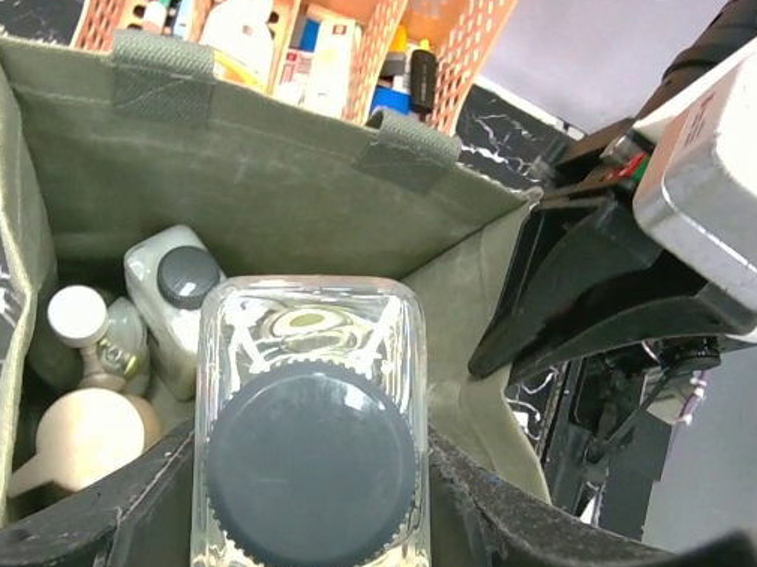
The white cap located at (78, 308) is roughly 3 cm across.
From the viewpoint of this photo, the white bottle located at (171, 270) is 33 cm away.
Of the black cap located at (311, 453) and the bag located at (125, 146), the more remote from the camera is the bag.
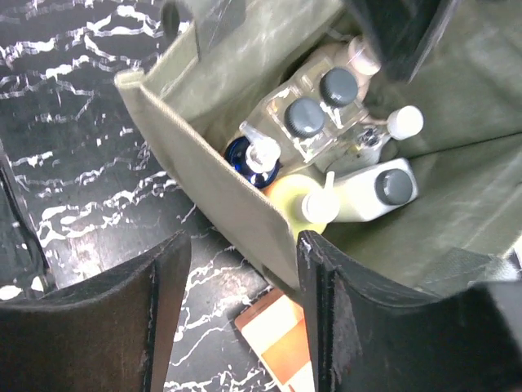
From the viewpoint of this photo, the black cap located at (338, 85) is 29 cm away.
